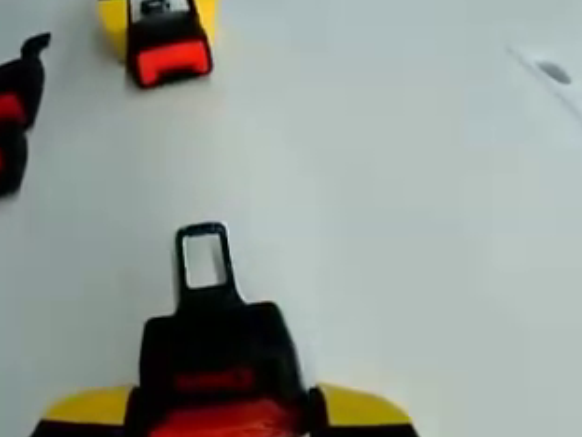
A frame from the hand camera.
From this vantage point, how far off is point 291,169?
191 millimeters
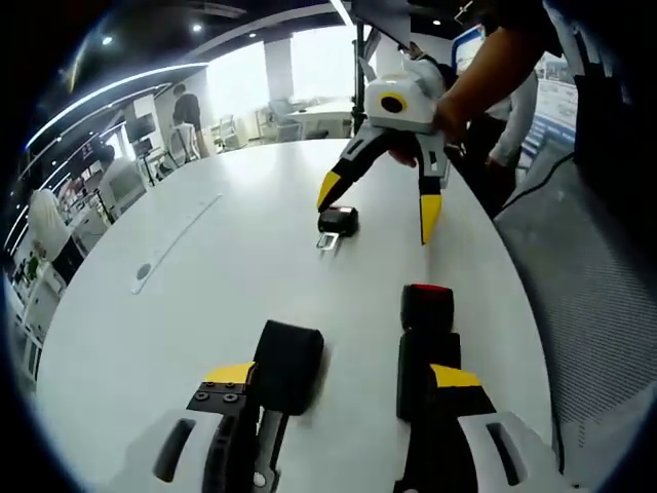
From this vantage point, how far off is point 388,348?
183 millimeters
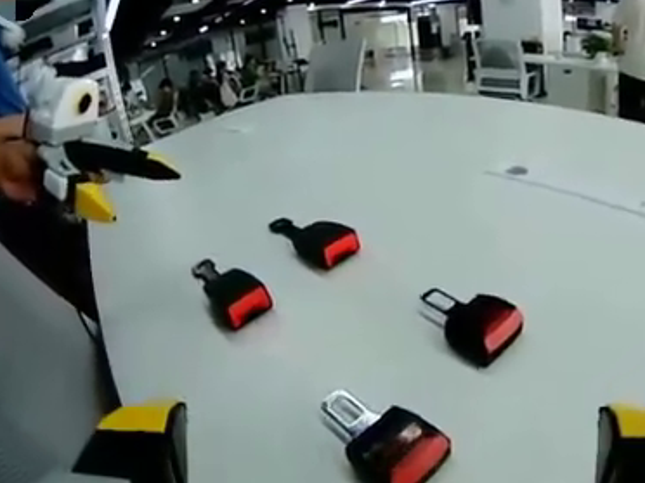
From this vantage point, how far off is point 378,38?
5505 millimeters
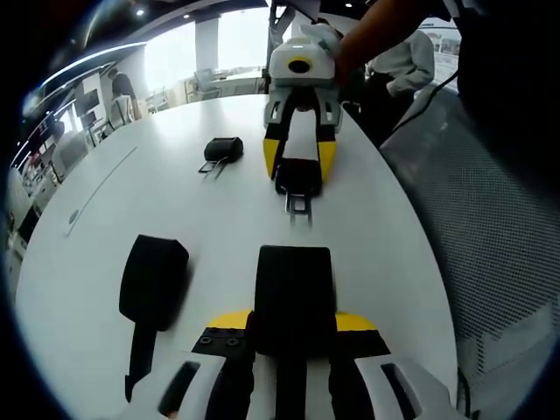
From this vantage point, how far off is point 158,98?
2460 millimeters
